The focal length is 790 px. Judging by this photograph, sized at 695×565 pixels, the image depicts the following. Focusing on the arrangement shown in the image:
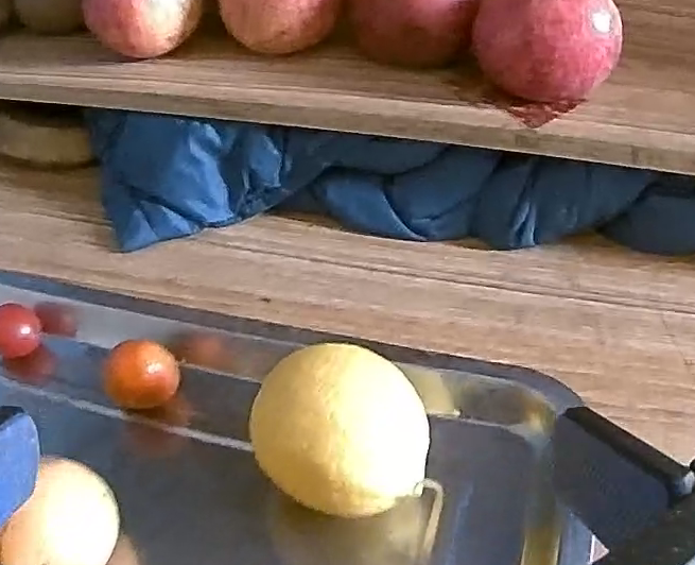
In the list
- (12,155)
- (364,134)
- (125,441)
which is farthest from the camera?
(12,155)

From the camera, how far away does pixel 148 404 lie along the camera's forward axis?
301 mm

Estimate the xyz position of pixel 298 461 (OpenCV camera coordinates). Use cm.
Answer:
(-1.5, 5.7, 25.0)

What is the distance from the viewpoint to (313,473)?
9.71 inches

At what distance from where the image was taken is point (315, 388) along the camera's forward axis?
253 mm

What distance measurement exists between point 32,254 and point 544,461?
10.61 inches

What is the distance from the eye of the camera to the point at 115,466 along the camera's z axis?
28.6 cm

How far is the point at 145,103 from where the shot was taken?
0.38m

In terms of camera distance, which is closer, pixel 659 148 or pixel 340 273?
pixel 659 148

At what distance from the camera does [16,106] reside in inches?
17.60

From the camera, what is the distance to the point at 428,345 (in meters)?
0.34

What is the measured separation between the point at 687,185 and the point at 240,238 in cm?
22.2

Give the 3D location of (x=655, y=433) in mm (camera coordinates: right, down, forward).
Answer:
(120, 60, 290)

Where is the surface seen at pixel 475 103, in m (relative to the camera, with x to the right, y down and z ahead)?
(0.060, -0.082, 0.359)

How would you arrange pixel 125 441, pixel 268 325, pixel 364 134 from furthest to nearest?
pixel 364 134
pixel 268 325
pixel 125 441

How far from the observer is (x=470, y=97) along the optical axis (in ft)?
1.19

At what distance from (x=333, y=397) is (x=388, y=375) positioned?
0.02m

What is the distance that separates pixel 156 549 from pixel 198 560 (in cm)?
1.6

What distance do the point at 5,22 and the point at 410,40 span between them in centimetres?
25.3

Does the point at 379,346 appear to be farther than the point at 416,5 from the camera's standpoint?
No

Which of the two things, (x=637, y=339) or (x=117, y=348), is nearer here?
(x=117, y=348)

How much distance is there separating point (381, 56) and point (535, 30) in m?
0.09

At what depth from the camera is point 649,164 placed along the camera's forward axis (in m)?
0.33
